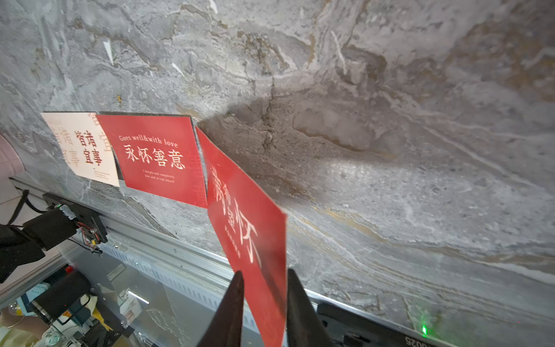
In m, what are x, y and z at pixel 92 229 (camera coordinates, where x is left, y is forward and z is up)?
(0.338, 0.377, -0.106)

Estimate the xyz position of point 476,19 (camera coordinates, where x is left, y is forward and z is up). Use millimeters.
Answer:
(-95, 88, 64)

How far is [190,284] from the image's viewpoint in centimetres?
32.0

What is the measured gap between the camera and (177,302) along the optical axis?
1.242ft

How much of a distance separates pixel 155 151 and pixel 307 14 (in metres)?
0.192

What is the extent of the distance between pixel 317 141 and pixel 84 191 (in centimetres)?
41.8

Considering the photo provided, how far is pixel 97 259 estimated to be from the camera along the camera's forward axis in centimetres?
48.5

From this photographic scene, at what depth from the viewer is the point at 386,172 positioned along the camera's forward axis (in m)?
0.129

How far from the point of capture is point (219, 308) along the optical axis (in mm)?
71

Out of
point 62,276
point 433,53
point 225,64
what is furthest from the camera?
point 62,276

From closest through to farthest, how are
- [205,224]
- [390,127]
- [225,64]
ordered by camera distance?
[390,127], [225,64], [205,224]

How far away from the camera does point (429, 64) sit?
100 mm

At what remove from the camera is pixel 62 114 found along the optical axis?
0.264 meters

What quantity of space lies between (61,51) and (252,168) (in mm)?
247

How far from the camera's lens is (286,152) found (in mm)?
152

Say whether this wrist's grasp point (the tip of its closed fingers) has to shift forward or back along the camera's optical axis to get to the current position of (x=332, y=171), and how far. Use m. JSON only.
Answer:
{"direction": "forward", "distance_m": 0.048}

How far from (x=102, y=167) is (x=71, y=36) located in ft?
0.491

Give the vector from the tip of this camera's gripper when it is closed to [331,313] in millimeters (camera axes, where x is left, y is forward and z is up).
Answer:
(-68, 106, -88)

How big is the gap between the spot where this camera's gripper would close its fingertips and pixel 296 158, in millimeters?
85

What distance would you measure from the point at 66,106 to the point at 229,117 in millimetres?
253

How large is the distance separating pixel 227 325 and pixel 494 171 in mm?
152

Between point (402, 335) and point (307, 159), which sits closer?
point (307, 159)

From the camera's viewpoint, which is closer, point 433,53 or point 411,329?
point 433,53

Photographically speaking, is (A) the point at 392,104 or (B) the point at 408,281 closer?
(A) the point at 392,104

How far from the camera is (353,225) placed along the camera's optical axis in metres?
0.154

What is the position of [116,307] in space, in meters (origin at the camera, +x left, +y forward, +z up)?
(0.467, 0.605, -0.397)

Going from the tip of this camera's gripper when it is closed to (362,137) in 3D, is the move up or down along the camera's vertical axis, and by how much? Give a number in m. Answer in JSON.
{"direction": "up", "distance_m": 0.071}
